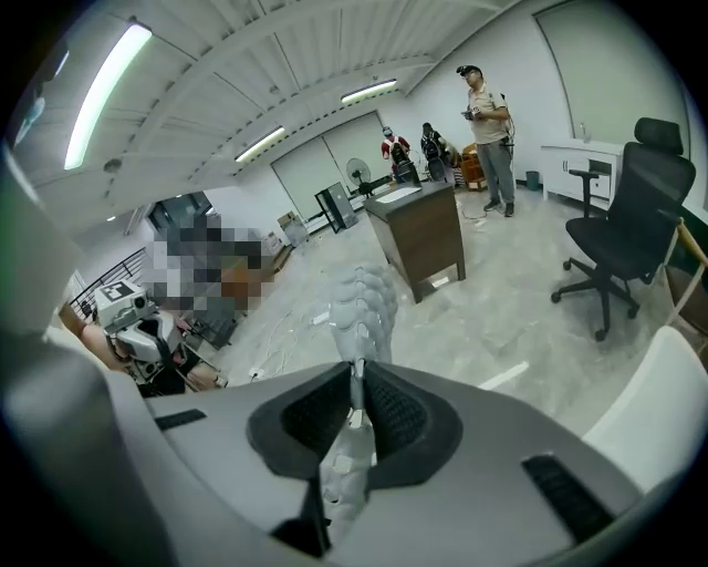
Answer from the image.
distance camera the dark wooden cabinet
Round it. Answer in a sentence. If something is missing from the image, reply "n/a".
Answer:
In camera coordinates, the dark wooden cabinet has a depth of 98 centimeters.
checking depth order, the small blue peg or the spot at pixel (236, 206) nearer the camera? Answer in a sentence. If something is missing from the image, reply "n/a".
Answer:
n/a
